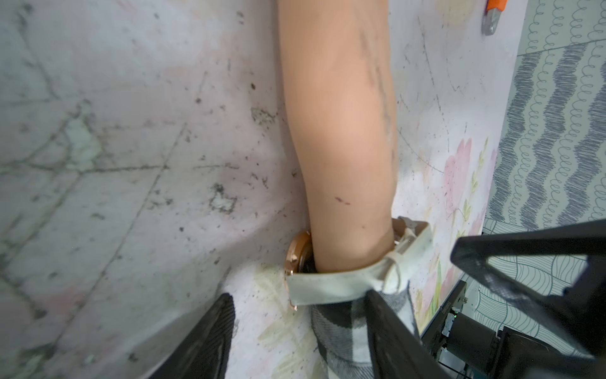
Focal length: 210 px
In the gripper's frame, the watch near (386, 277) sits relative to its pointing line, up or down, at 1.6 cm up.
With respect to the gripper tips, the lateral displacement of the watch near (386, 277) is 3.6 cm to the right.
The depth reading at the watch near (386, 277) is 8.9 cm.
